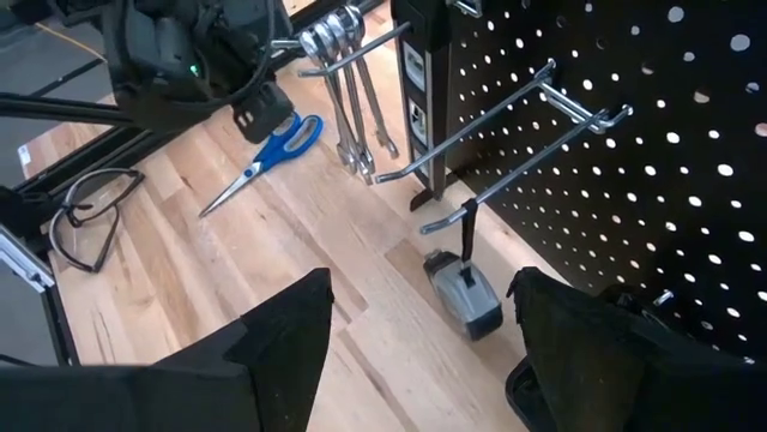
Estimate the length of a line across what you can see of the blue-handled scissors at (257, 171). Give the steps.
True span: about 16.9 cm
Edges: (225, 202), (317, 115)
Span in pixels = sqrt((317 - 225)^2 + (202 - 115)^2) = 127 px
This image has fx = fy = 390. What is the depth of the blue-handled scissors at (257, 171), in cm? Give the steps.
Depth = focal length * true span / span in pixels = 390 * 16.9 / 127 = 51.9 cm
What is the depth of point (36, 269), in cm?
47.3
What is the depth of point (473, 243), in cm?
40.7
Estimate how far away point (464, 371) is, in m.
0.348
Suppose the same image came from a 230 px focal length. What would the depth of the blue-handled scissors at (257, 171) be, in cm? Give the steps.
Depth = focal length * true span / span in pixels = 230 * 16.9 / 127 = 30.6 cm
